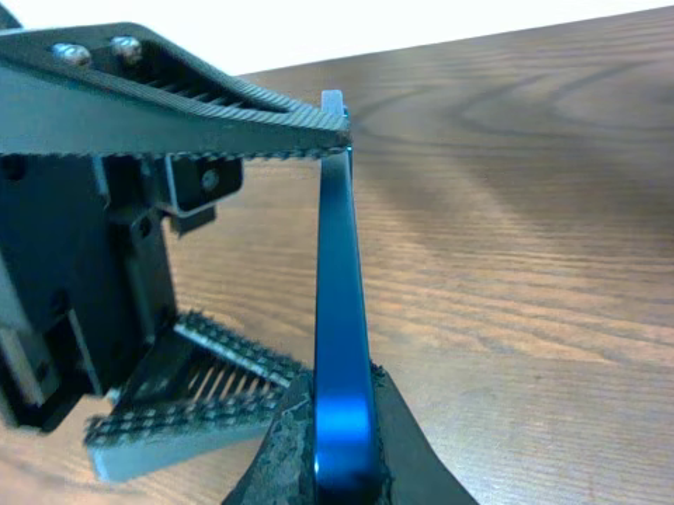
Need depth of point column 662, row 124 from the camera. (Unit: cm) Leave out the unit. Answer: 40.8
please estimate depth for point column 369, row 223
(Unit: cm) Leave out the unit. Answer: 48.0
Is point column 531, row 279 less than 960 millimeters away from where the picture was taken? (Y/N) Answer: Y
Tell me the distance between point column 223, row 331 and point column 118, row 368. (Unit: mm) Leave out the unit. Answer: 40
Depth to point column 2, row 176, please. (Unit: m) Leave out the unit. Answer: 0.099
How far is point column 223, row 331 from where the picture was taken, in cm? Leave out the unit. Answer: 17.9
